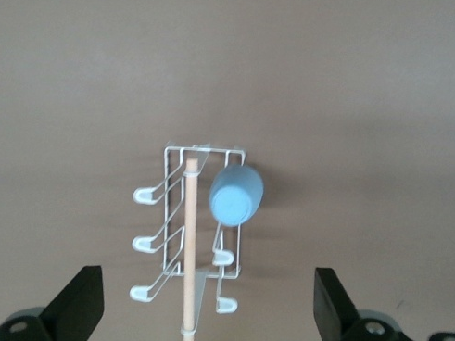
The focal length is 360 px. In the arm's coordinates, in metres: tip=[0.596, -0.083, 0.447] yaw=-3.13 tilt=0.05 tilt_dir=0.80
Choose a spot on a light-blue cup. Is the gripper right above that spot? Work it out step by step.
Light-blue cup: pixel (237, 186)
Spot straight below the gripper: (234, 157)
Error right in the picture ≈ 0.008 m
Error up in the picture ≈ -0.017 m
Picture right, in the arm's axes = (cos(yaw), sin(yaw)) = (cos(-3.13), sin(-3.13)) = (-1.000, -0.012)
Picture up, in the arm's axes = (-sin(yaw), cos(yaw)) = (0.012, -1.000)
Move = error right × picture right + error up × picture up = 0.008 × (-1.000, -0.012) + (-0.017) × (0.012, -1.000) = (-0.008, 0.017) m
Target = tip + move = (0.596, -0.083) + (-0.008, 0.017) = (0.588, -0.066) m
Length of the move = √((-0.008)² + 0.017²) = 0.019 m
Lined up (within 0.02 m)? 0.019 < 0.02, so yes
